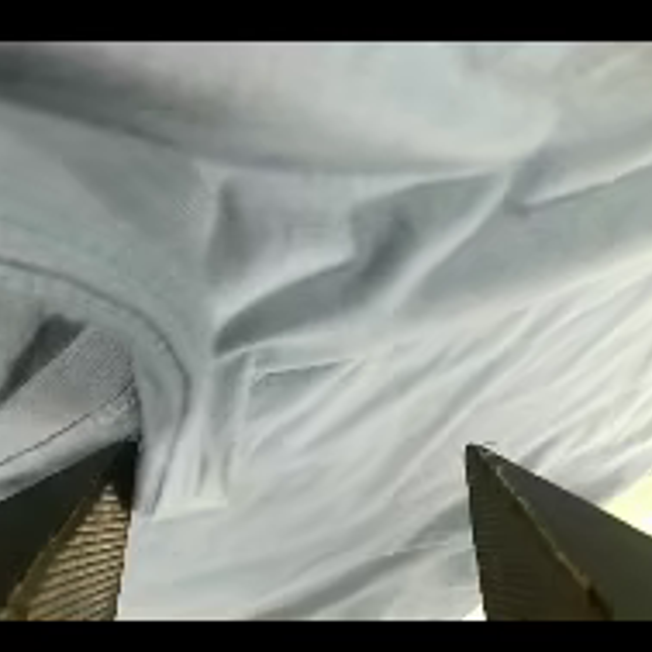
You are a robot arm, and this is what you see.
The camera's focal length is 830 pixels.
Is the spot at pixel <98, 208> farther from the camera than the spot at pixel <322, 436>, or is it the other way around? the spot at pixel <322, 436>
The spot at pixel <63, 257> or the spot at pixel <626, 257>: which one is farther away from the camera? the spot at pixel <626, 257>
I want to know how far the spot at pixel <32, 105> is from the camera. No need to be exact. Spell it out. sixteen centimetres
